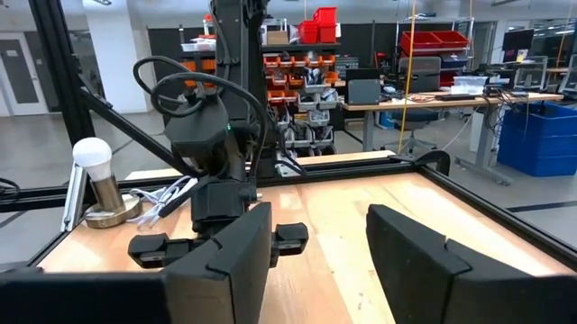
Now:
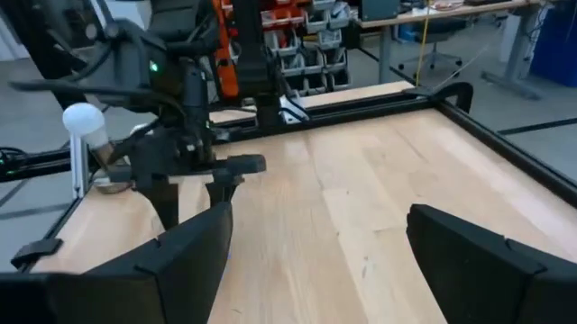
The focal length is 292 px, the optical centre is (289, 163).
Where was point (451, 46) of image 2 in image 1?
[426, 134]
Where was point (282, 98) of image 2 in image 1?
[280, 153]
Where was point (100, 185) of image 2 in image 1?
[92, 219]
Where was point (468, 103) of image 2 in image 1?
[446, 169]
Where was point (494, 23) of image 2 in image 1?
[462, 119]
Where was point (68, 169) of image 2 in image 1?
[62, 204]
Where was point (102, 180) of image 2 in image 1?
[95, 214]
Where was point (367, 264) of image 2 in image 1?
[362, 299]
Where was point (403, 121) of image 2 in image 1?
[389, 181]
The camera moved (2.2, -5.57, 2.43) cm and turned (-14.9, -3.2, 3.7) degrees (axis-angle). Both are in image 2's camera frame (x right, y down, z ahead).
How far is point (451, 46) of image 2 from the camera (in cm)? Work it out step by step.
Same point in image 1: (426, 134)
Lens distortion: small
With the camera's turn undone = (426, 134) rotated by (14.9, 3.2, -3.7) degrees = (452, 41)
Disparity in y = 41 − 46 = -5 px, too small to triangulate
Depth ≈ 361.2 cm
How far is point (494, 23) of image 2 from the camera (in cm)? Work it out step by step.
Same point in image 1: (462, 119)
Lens distortion: small
With the camera's turn undone = (462, 119) rotated by (14.9, 3.2, -3.7) degrees = (495, 19)
Disparity in y = 19 − 23 = -4 px, too small to triangulate
Depth ≈ 417.7 cm
